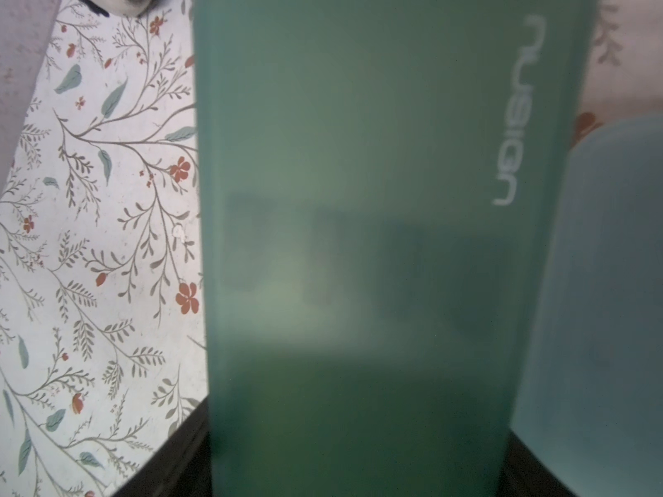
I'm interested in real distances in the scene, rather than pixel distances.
* **straight-line distance the point at (623, 81) to the point at (187, 474):** 18.4 cm
* **depth excess of the point at (189, 291) over the point at (623, 81):** 6.9 cm
* **the point at (214, 389) distance from lens:** 6.7 cm
* **distant one of the point at (231, 410), the point at (168, 192):** The point at (168, 192)
* **depth reading for the point at (187, 474):** 6.5 cm
* **camera-to-point at (47, 263) distance:** 22.4 cm
